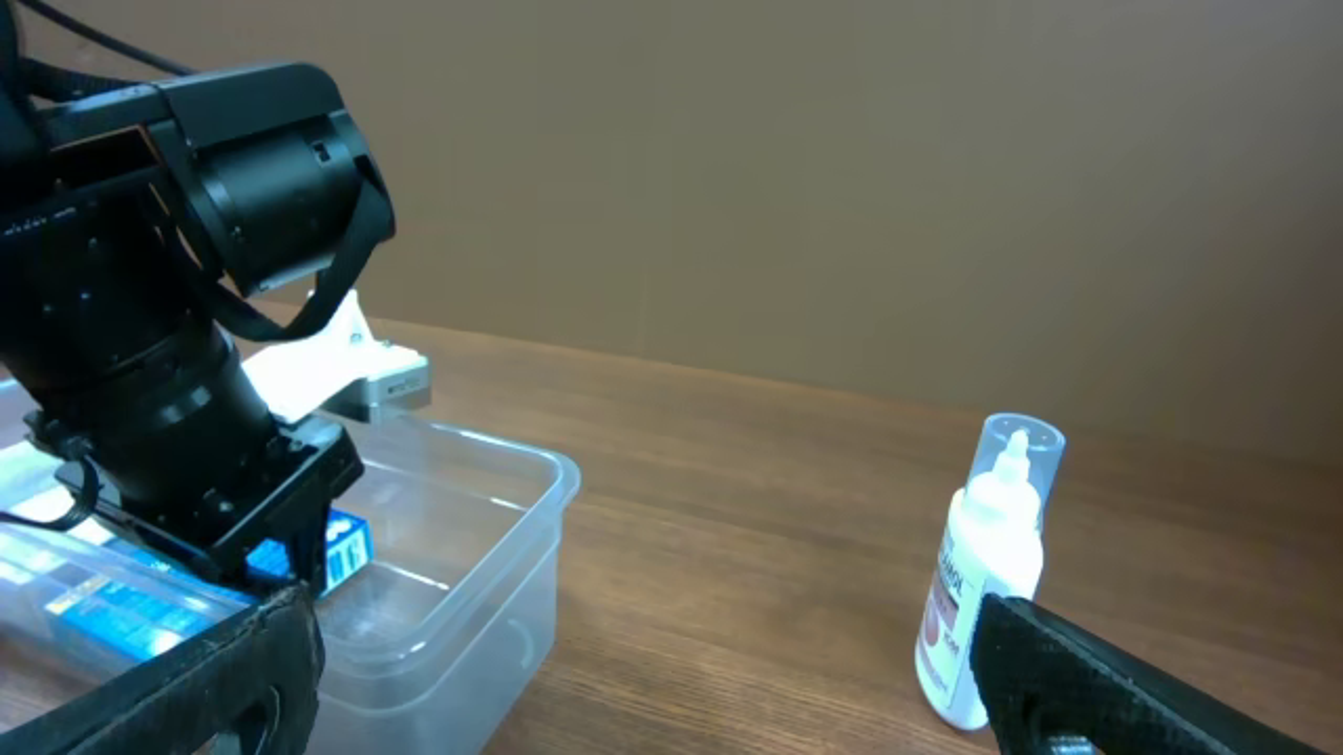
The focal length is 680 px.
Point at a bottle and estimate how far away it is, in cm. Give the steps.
Position in the image: (991, 556)
Opposite edges: (939, 558), (1036, 583)
Apparent size = √((1036 - 939)² + (583 - 558)²) = 100 px
Real size ≈ 4.0 cm
Distance from the camera = focal length · real size / apparent size = 680 · 4.0 / 100 = 27.2 cm
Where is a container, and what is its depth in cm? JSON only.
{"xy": [435, 621], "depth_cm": 21.7}
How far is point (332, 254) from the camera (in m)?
0.244
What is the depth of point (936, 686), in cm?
30.4
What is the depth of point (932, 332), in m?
0.583
